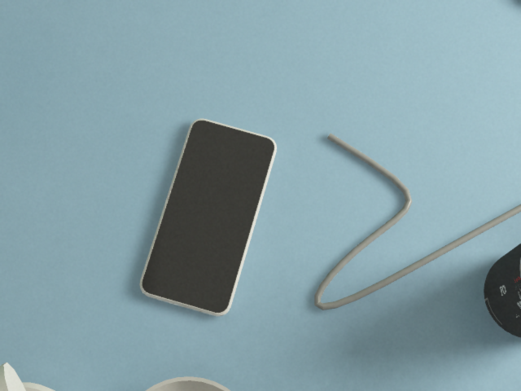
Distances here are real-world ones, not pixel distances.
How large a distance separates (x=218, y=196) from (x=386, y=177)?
0.473 ft

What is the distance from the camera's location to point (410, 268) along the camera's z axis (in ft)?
2.598

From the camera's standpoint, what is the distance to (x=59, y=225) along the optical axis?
2.616 feet

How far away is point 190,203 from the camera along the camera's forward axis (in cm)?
79.8

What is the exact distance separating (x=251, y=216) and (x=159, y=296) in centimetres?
10.0

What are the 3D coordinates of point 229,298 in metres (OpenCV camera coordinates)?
(-0.026, 0.084, 0.778)

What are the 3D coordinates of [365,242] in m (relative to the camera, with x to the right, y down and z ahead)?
(0.088, 0.039, 0.796)

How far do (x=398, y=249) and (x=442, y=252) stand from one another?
3.6 centimetres

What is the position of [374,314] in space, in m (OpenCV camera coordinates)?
(0.094, 0.098, 0.786)

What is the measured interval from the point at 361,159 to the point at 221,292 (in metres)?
0.166

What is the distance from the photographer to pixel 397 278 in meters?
0.790

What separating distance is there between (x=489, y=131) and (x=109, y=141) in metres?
0.330

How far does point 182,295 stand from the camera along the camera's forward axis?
0.777m

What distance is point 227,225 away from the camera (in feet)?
2.604

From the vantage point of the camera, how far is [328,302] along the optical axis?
783 millimetres

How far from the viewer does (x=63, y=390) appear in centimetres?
76.2

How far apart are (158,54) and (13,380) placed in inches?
13.90

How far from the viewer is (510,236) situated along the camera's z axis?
31.81 inches

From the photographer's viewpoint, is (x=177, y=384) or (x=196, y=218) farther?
(x=196, y=218)
